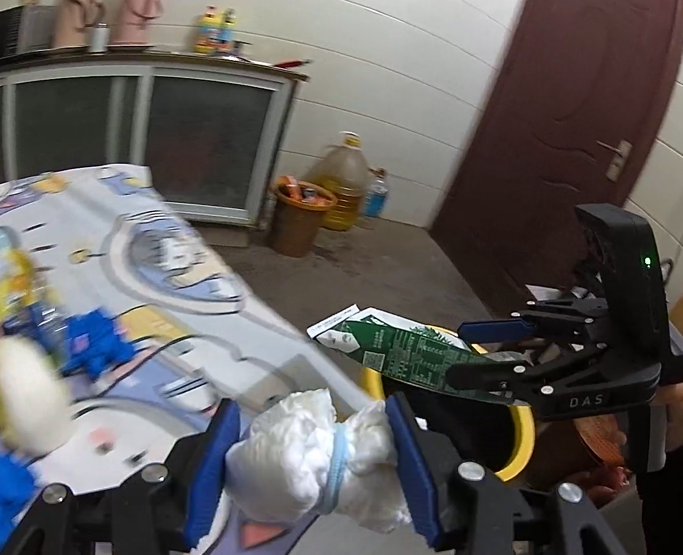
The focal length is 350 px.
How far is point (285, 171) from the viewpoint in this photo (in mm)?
1848

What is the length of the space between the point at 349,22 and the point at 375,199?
997 millimetres

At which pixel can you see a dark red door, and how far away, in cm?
(557, 117), 134.0 cm

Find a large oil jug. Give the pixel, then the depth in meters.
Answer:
(340, 180), 1.746 meters

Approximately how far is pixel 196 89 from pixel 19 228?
0.89 m

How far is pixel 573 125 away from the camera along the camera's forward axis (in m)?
1.26

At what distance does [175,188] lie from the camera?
1207 mm

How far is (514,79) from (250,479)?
7.114ft

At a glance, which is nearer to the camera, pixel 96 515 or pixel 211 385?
pixel 96 515

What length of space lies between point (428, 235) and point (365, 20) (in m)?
1.39

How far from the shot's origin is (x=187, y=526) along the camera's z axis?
0.05 meters

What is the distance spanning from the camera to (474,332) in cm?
26.1

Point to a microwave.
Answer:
(4,32)

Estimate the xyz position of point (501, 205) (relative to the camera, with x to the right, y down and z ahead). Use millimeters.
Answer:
(850, -399, 1717)

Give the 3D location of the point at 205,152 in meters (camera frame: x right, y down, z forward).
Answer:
(-0.482, -0.470, 1.160)

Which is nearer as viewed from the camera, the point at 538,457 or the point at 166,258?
the point at 166,258

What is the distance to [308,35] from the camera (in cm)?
142.1

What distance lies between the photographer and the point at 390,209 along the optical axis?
2170 mm

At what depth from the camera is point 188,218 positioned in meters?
1.26

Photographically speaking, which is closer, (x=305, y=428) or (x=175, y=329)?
(x=305, y=428)

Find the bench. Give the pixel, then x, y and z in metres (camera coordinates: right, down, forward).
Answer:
[196, 293], at (-0.154, 0.015, 0.354)
